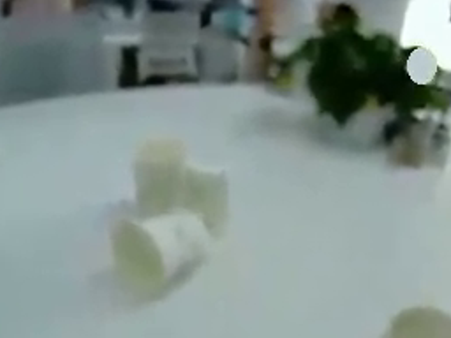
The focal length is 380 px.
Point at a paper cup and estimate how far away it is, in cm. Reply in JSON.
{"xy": [162, 247], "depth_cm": 33.8}
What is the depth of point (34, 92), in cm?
89.4
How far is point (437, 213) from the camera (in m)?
0.623
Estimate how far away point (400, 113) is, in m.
0.807
